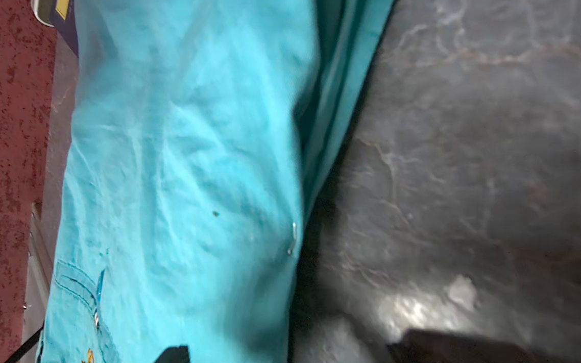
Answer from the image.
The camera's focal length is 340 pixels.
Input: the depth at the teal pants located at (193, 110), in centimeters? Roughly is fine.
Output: 12
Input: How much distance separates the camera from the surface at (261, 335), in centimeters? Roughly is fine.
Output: 11
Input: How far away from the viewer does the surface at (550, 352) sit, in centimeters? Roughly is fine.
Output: 8
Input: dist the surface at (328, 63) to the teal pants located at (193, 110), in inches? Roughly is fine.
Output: 2
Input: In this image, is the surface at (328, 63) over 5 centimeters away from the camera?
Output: Yes
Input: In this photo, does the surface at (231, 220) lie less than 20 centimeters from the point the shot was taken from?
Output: Yes
